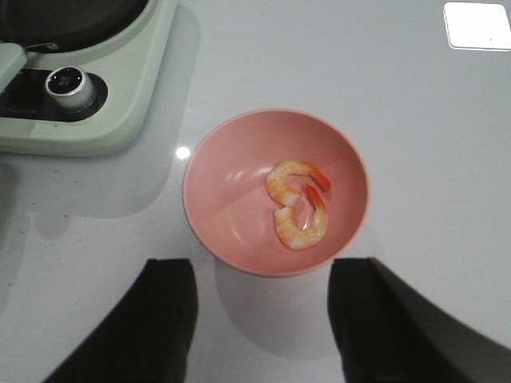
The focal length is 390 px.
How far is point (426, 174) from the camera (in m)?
0.349
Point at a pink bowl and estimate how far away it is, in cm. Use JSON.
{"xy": [229, 207], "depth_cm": 32.9}
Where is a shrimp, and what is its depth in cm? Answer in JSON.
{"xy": [297, 238], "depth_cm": 31.2}
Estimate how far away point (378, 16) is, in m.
0.439
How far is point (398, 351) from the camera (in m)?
0.081
